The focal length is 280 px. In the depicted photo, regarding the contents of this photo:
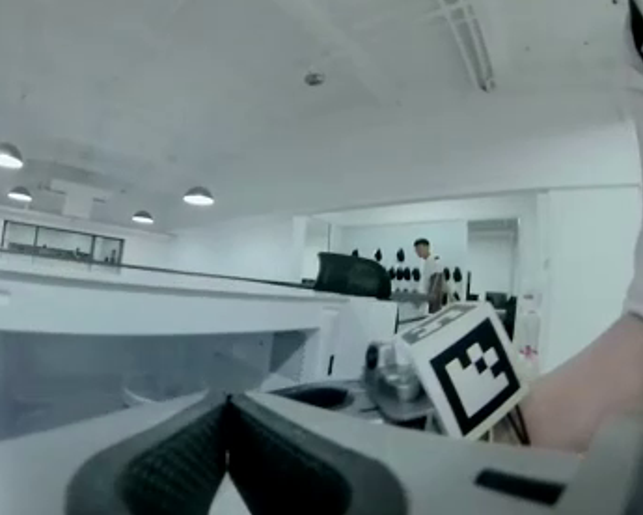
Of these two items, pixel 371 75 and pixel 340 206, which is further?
pixel 340 206

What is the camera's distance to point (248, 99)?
11.551 ft

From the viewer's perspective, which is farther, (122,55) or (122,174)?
(122,174)

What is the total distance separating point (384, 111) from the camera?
12.312ft

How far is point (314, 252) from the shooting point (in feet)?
18.200

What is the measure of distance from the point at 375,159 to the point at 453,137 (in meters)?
1.044

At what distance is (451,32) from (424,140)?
1.339 metres

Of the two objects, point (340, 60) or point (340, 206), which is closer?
point (340, 60)

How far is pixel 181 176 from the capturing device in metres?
5.353

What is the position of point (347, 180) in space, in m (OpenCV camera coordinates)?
(0.400, -1.110, 4.094)

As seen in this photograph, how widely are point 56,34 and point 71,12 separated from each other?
390mm

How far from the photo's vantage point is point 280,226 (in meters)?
5.087

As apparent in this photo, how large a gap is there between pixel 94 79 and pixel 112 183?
3246 mm

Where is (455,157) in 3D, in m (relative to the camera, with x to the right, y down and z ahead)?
(1.673, -1.176, 3.376)

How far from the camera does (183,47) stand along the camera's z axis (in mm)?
2427

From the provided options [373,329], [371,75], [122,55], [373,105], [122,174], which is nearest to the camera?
[373,329]

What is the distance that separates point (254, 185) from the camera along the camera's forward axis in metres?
4.943

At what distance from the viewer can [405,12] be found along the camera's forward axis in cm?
225.8

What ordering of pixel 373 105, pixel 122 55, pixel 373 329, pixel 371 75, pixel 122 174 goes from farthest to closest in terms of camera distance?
pixel 122 174 → pixel 373 105 → pixel 371 75 → pixel 122 55 → pixel 373 329

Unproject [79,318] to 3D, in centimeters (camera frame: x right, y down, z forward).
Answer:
(-12.8, 3.5, 11.3)

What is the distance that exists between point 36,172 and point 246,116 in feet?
15.099

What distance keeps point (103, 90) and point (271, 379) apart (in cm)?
435.0

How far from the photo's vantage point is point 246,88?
10.795ft
